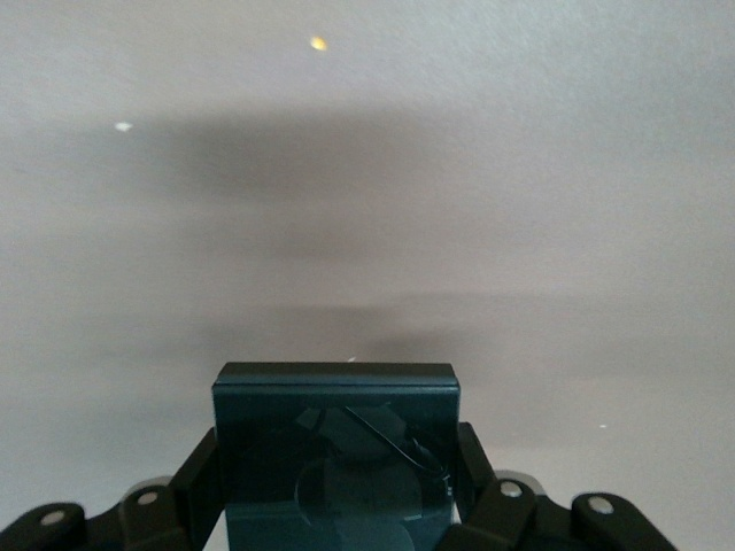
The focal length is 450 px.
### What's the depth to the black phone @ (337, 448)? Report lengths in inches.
~5.2in

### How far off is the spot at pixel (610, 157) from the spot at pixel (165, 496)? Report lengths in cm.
~18.5cm

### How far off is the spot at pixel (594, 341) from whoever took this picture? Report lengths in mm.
~199mm

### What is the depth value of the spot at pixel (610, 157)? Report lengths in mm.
~170mm

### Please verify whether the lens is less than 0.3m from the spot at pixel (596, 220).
yep

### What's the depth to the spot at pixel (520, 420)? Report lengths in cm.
~21.7cm

